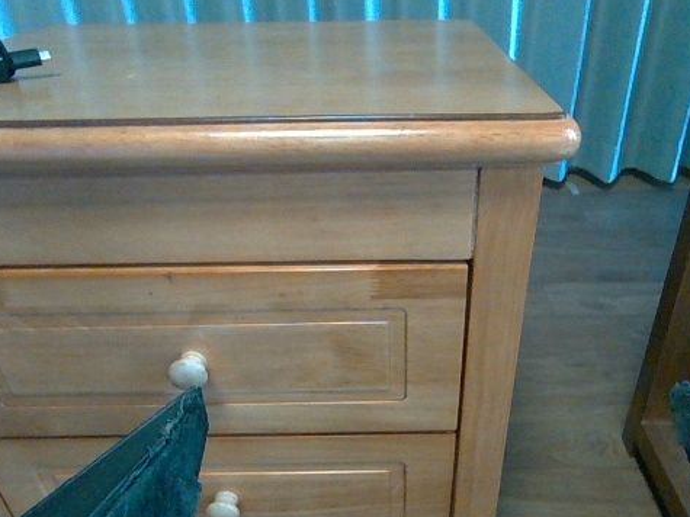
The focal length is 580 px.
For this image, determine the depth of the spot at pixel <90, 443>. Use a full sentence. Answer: The range from the camera to the spot at pixel <90, 443> is 45.4 cm.
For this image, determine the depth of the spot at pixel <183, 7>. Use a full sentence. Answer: The range from the camera to the spot at pixel <183, 7> is 113.8 cm.
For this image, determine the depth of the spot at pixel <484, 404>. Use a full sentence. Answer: The range from the camera to the spot at pixel <484, 404> is 41.5 cm.
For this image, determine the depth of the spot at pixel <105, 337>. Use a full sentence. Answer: The range from the camera to the spot at pixel <105, 337> is 39.7 cm.
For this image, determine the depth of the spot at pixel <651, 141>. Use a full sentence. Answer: The range from the camera to the spot at pixel <651, 141> is 131.1 cm.
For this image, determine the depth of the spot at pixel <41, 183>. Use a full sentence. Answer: The range from the camera to the spot at pixel <41, 183> is 33.9 cm.
